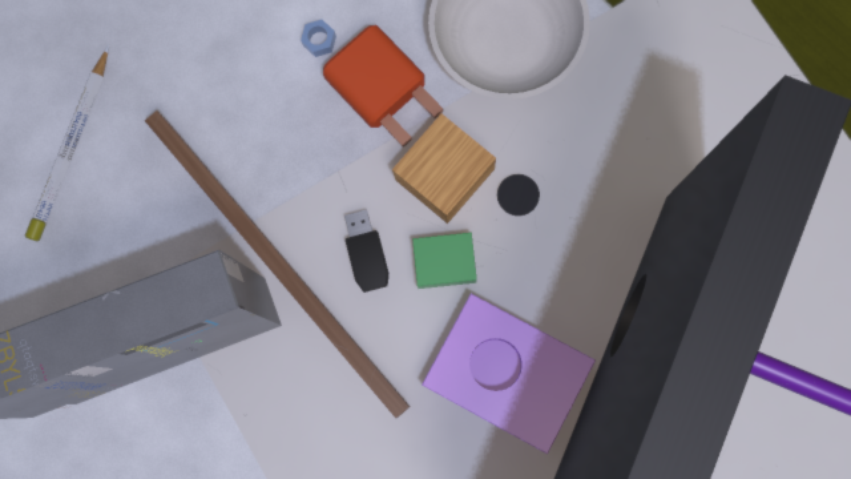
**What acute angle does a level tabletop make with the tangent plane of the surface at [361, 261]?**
0 degrees

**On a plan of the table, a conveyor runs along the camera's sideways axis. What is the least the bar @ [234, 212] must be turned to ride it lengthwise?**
49 degrees

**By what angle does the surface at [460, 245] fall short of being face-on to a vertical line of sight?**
0 degrees

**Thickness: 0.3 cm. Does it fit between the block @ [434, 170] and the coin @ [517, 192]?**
yes

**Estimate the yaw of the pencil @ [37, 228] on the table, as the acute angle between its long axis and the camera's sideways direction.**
72 degrees

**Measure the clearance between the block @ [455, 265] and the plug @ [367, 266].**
1.4 cm

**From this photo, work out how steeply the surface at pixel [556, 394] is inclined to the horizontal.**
0 degrees

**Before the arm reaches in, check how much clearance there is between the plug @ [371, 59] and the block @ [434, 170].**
0.4 cm

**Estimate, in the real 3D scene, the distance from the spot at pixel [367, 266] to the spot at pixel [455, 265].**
4.4 cm

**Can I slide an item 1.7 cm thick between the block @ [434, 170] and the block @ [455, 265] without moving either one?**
no

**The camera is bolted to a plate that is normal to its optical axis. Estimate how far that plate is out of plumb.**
80 degrees

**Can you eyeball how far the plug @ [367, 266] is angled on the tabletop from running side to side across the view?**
75 degrees

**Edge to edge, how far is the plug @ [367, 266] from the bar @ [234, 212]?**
1.9 cm

